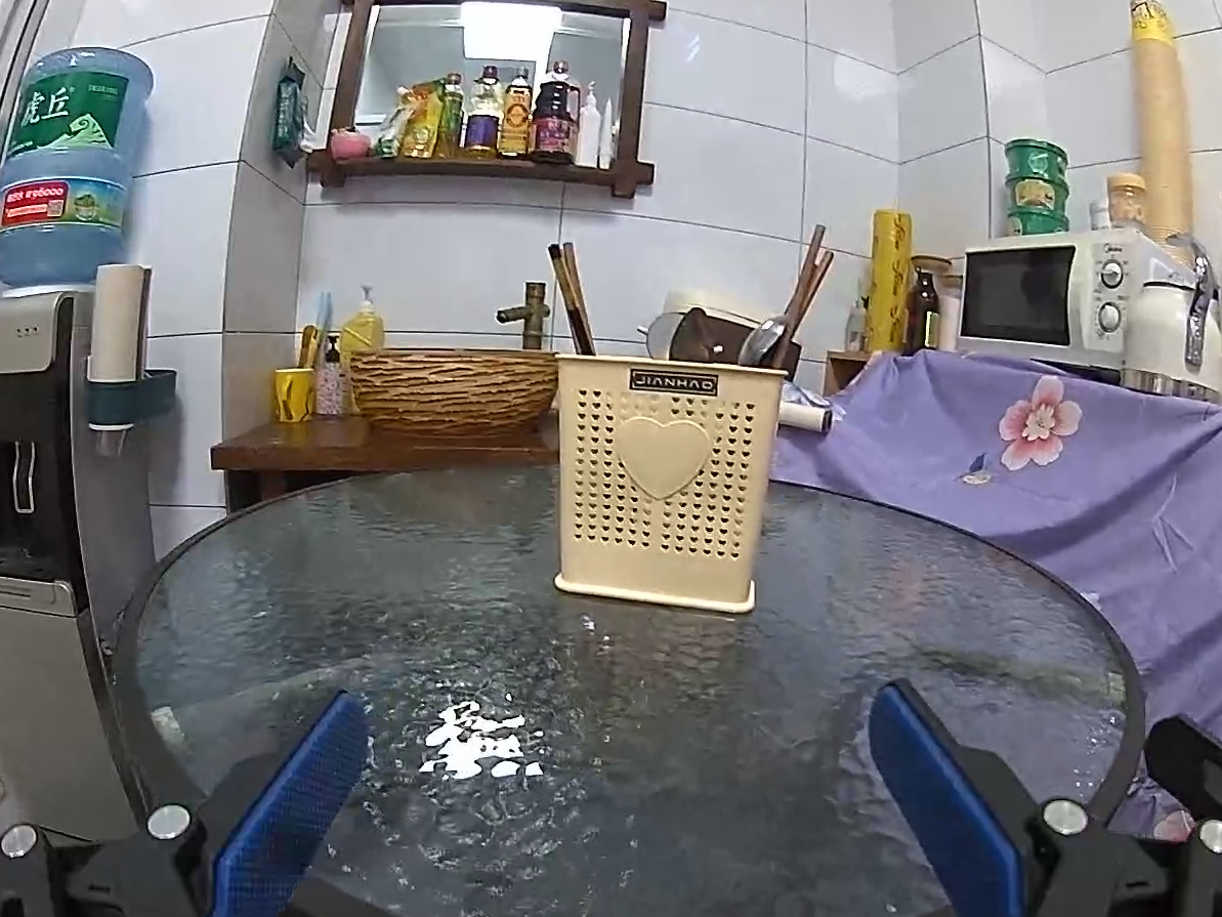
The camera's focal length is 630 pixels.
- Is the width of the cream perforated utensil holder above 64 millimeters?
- Yes
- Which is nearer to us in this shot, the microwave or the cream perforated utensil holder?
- The cream perforated utensil holder
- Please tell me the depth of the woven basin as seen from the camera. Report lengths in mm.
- 953 millimeters
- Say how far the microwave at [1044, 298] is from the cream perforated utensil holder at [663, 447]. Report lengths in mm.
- 986 millimeters
